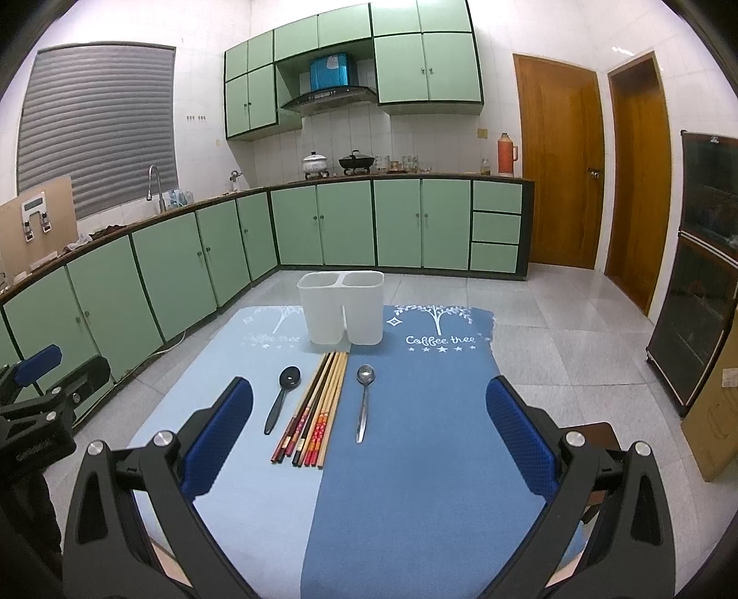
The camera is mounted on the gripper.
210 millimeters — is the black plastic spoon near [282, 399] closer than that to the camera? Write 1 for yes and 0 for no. 0
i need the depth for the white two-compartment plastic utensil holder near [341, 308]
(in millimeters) Estimated at 501 millimeters.
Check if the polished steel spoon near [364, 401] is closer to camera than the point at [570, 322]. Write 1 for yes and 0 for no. 1
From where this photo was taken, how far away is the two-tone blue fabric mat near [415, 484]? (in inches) It's roughly 10.6 inches from the lens.
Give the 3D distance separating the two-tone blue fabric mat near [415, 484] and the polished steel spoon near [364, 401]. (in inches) It comes to 6.0 inches.
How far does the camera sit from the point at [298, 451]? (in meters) 0.312 meters.
